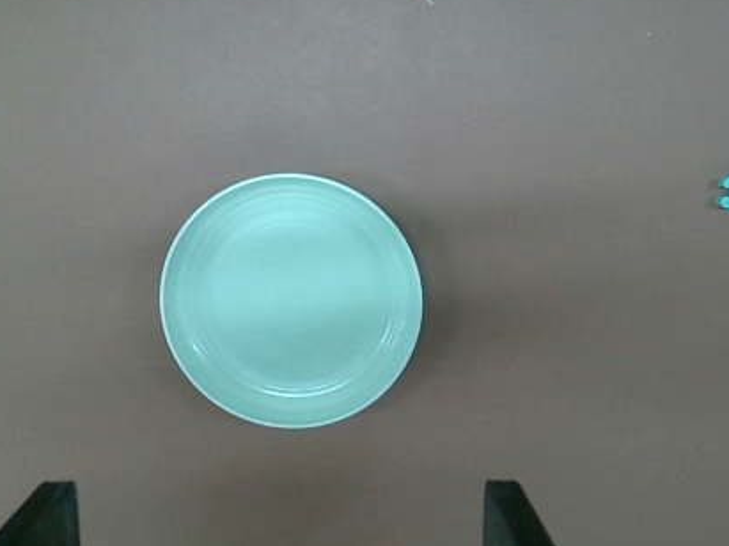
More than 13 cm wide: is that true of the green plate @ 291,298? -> yep
